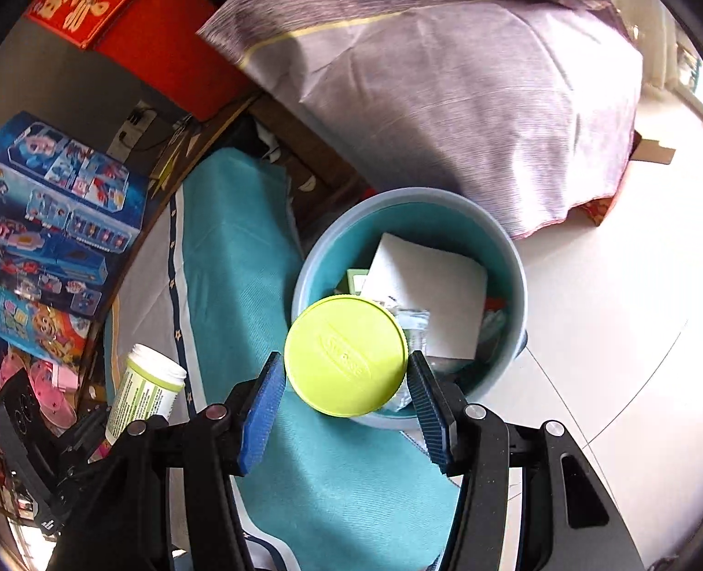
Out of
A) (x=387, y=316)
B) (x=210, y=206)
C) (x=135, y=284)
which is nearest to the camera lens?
(x=387, y=316)

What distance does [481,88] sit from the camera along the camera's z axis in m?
0.216

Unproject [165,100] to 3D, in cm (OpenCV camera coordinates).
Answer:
(-57.4, -57.7, 59.1)

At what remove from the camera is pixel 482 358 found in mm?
237

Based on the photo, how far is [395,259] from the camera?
315 millimetres

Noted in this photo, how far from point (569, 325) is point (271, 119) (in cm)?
77.0

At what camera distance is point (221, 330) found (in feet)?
0.920

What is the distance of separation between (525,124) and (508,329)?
19.5 centimetres

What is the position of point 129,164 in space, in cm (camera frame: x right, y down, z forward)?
(-67.2, -37.0, 59.9)

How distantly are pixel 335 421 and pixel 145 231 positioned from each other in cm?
56.3

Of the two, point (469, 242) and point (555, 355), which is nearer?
point (469, 242)

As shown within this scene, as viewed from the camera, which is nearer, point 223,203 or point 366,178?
point 223,203

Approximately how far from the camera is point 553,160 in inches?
8.35

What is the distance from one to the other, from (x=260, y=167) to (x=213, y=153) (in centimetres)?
10.9

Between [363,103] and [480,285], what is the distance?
26.1 centimetres

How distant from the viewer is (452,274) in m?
0.294

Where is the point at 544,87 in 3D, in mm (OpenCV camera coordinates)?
(202, -205, 186)

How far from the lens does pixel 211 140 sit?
43.6 centimetres

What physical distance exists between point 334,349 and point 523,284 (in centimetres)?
17.0

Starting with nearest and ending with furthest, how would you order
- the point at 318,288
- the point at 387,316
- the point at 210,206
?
1. the point at 387,316
2. the point at 318,288
3. the point at 210,206

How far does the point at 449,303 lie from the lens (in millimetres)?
273

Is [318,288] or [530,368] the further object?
[530,368]

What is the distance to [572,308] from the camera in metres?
0.497
